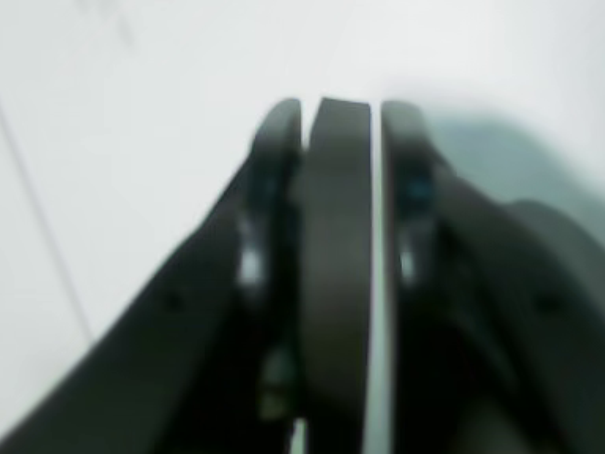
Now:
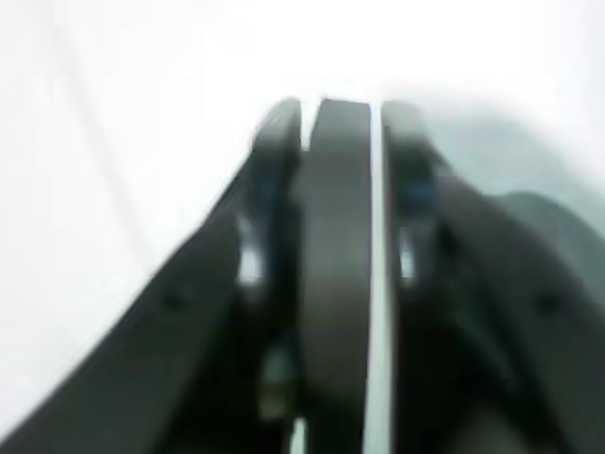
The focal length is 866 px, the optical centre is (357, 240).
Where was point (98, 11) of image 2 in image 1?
[18, 44]
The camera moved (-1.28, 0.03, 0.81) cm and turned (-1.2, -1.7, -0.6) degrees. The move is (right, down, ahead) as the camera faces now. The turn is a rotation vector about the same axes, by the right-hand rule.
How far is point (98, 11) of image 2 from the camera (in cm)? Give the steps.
In image 1: (18, 44)
Lens distortion: small
Without the rotation = (18, 44) rotated by (1.2, 1.7, 0.6) degrees = (48, 24)
Parallax in x = 48 - 98 = -50 px
Pixels from centre = 48 - 357 = -309 px
Depth = (focal length · move right - pixels from centre · move ahead) / parallax = (866 · (-1.28) - (-309) · 0.81) / (-50) = (-1108.48 - (-250.29)) / (-50) = -858.19 / (-50) = 17.2 cm
